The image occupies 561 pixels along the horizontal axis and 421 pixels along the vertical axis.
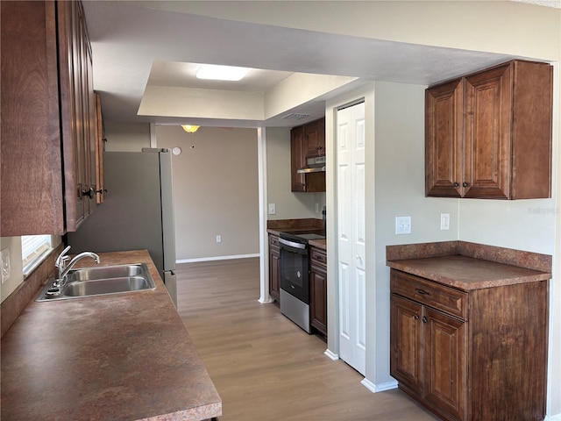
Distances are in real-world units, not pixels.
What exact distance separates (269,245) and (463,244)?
2446 millimetres

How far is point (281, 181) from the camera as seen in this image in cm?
504

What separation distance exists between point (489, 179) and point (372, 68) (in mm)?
942

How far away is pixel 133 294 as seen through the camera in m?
2.21

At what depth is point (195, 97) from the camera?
4.13 m

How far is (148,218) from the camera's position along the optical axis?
12.0 ft

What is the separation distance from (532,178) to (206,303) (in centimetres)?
381

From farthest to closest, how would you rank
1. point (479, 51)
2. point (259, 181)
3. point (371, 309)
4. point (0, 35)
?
1. point (259, 181)
2. point (371, 309)
3. point (479, 51)
4. point (0, 35)

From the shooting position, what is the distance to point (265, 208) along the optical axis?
5000mm

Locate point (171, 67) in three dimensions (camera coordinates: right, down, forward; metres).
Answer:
(-0.89, -1.16, 3.37)

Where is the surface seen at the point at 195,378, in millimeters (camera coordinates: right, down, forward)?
(-253, 503, 1232)

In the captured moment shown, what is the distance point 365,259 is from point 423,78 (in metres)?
1.28

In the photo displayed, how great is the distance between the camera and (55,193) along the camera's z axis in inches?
42.9

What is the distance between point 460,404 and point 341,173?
178 centimetres

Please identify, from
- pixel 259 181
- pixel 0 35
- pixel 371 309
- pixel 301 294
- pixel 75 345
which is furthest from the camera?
pixel 259 181

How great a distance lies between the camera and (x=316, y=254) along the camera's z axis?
12.4 ft

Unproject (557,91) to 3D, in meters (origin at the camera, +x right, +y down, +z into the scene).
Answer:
(1.58, -0.68, 2.35)

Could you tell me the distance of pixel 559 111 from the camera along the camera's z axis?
2344 mm

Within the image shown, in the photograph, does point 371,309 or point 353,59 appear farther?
point 371,309

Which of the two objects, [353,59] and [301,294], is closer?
[353,59]

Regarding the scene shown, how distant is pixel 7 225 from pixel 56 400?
1.59ft

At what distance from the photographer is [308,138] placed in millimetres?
4566

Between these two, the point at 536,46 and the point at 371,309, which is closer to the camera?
the point at 536,46
